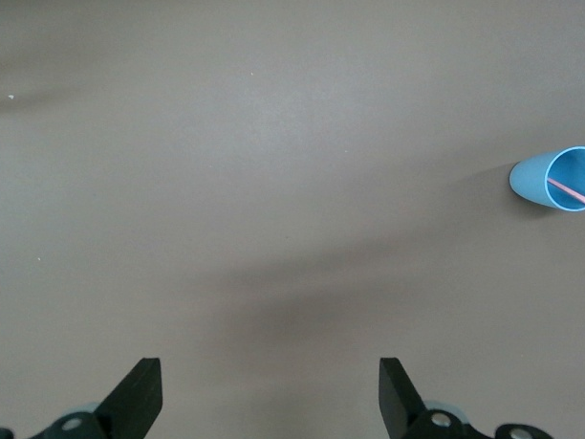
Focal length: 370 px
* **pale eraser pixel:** no pale eraser in this image
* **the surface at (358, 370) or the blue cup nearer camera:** the blue cup
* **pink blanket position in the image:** not in frame
